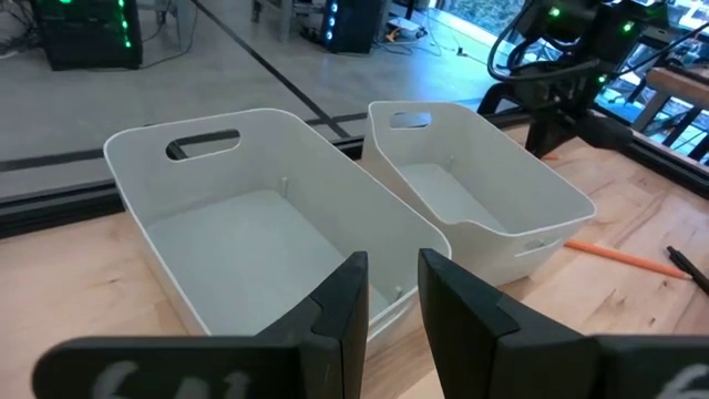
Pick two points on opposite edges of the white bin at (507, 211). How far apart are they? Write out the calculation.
Physical size ≈ 21.0 cm
Edge pixels: (369, 111), (552, 253)
Apparent size = sqrt((552 - 369)^2 + (253 - 111)^2) = 232 px
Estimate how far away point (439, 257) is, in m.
0.099
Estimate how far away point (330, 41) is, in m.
3.142
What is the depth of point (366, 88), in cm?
274.4
